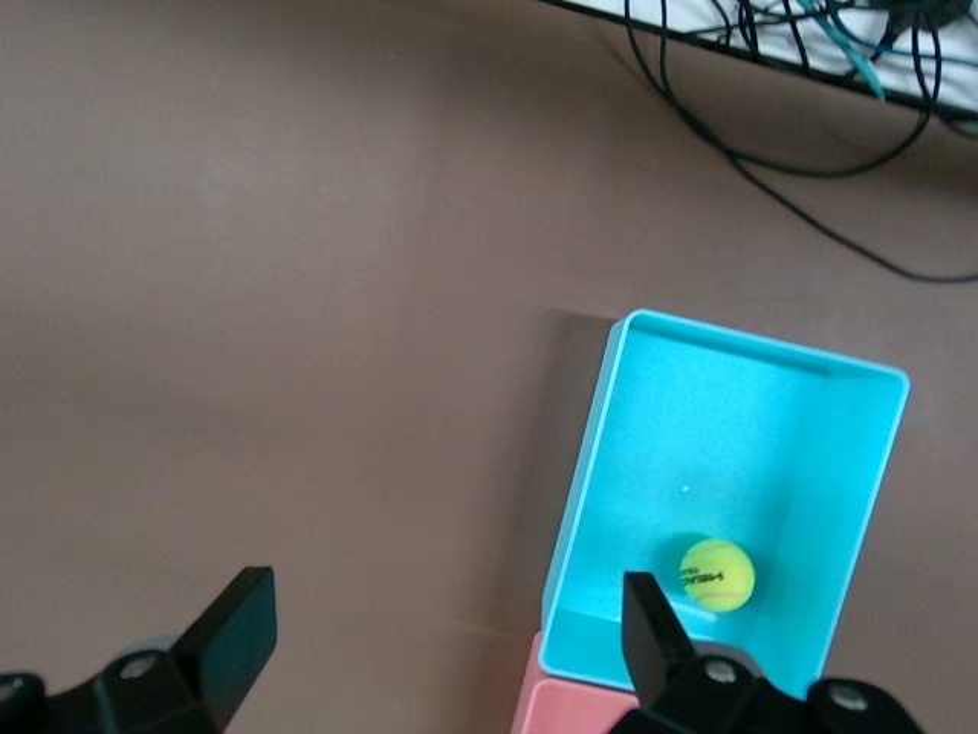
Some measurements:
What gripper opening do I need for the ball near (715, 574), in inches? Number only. 2.6
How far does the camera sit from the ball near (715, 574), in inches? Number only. 21.2
